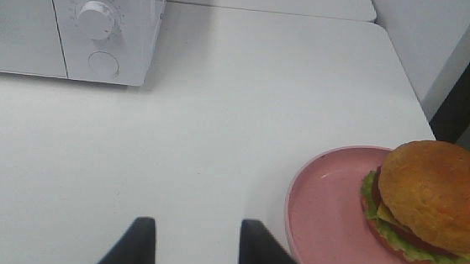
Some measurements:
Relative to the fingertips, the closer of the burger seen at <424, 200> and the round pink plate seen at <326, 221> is the burger.
